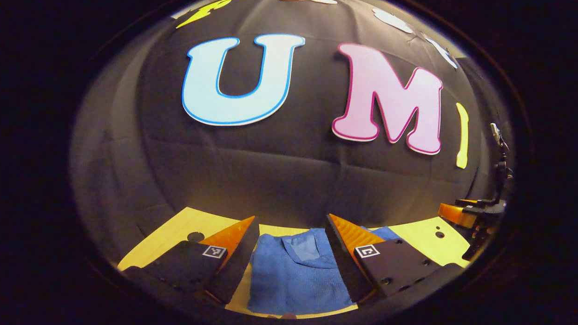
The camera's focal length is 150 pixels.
Distance (point (303, 204), point (217, 165)) (cm)	25.3
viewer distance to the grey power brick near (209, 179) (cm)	Not found.
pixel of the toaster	Toaster not found.
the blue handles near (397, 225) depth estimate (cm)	Not visible.
point-to-point distance point (382, 158)–point (371, 180) (cm)	7.3
